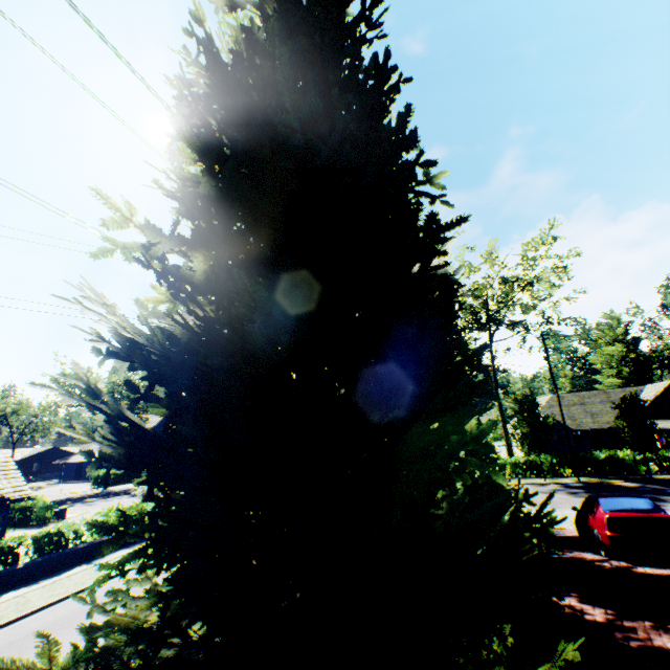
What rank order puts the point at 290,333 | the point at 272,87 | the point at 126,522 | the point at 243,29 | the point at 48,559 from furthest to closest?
1. the point at 48,559
2. the point at 243,29
3. the point at 272,87
4. the point at 126,522
5. the point at 290,333

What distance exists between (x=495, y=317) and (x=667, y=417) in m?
22.8

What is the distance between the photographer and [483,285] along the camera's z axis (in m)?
30.4

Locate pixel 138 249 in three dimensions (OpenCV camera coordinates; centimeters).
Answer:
(-138, -60, 236)

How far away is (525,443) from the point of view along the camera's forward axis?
2877 cm

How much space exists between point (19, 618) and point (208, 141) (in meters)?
17.2

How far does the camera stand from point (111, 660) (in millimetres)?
1729

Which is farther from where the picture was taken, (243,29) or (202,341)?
(243,29)

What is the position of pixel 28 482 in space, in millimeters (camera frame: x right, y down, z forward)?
(-59357, 28512, 64938)

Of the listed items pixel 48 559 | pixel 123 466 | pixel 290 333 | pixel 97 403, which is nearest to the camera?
pixel 290 333

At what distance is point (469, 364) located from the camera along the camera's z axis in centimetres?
274

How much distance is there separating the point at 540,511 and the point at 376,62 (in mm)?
3391

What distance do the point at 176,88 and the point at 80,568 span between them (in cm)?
2071

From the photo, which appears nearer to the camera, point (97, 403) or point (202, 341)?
point (202, 341)

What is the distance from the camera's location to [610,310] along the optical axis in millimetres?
68500

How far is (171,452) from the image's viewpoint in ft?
6.34

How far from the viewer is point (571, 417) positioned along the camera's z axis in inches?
1555

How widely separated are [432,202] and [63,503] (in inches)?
1920

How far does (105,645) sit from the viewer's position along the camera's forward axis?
68.5 inches

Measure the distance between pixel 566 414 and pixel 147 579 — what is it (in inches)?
1893

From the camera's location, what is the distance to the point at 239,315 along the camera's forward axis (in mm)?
2141

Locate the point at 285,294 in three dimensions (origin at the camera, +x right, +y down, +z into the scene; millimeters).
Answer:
(-303, -246, 2043)

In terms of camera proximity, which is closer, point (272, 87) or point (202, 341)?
point (202, 341)
